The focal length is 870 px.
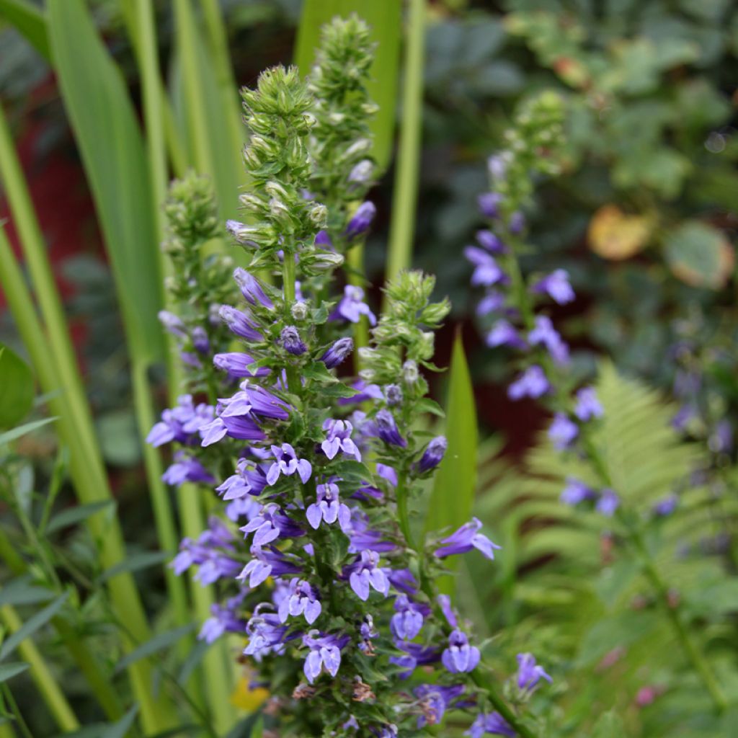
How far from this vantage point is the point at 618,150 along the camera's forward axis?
67.8 inches

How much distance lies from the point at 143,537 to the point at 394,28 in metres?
1.22

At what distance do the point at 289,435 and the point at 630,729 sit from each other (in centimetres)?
89

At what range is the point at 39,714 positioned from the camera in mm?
1363

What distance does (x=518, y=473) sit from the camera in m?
2.30

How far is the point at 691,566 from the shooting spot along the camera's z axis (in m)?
1.33

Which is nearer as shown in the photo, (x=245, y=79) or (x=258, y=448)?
(x=258, y=448)

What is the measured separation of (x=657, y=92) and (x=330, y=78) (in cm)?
152

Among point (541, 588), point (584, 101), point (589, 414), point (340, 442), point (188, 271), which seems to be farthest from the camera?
point (584, 101)

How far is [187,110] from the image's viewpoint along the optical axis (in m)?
1.11

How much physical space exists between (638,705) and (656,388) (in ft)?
2.79

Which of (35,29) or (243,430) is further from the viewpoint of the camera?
(35,29)

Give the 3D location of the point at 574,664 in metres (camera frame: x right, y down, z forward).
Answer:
(0.20, 0.29, 0.84)

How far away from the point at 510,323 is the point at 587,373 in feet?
2.72

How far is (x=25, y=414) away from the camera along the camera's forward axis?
0.68 meters

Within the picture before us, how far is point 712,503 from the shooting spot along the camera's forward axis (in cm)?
126

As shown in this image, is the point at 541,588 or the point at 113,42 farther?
the point at 113,42

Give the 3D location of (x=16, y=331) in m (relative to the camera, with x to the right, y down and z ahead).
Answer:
(-0.69, -0.07, 1.71)

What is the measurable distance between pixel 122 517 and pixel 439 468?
4.79ft

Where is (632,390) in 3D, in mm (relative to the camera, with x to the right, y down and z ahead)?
(488, 39, 1608)

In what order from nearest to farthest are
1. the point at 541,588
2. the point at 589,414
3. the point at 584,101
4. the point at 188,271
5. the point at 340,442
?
1. the point at 340,442
2. the point at 188,271
3. the point at 589,414
4. the point at 541,588
5. the point at 584,101

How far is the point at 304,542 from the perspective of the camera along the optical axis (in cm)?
47

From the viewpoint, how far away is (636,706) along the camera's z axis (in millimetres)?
1140
